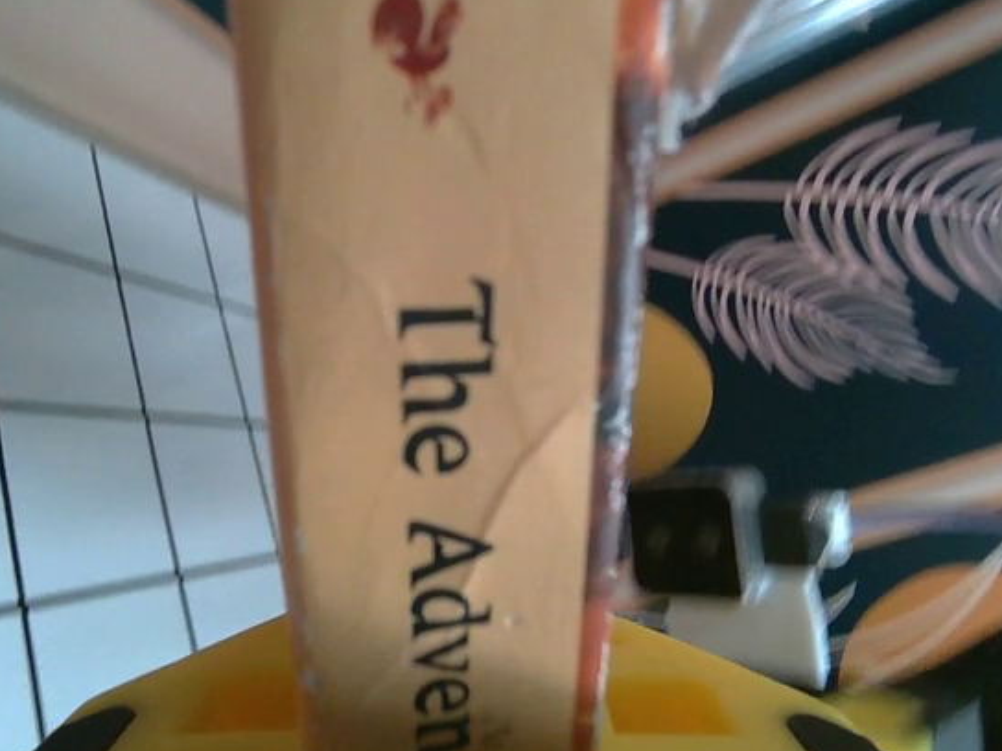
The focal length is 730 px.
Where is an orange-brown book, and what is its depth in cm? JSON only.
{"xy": [448, 76], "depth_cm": 4.0}
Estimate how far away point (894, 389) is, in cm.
60.8
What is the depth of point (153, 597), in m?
0.403
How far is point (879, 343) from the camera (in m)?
0.617
